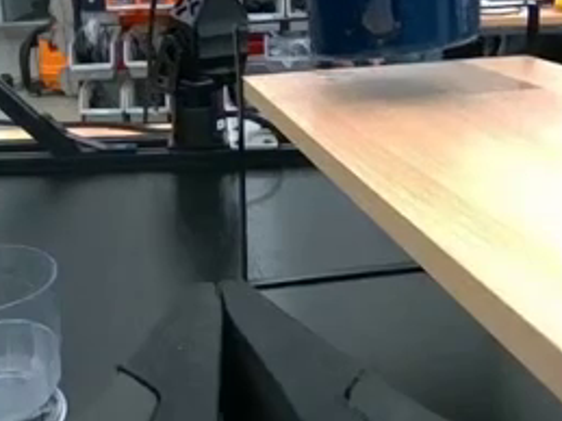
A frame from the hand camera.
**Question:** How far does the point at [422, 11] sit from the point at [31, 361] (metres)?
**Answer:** 0.270 metres

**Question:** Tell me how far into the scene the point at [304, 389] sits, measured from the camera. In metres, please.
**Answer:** 0.072 metres

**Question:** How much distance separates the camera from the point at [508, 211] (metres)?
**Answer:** 0.243 metres

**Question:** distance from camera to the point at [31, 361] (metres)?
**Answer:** 0.325 metres

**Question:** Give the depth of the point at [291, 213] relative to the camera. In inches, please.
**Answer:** 25.5 inches

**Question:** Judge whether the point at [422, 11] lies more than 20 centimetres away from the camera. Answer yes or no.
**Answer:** yes

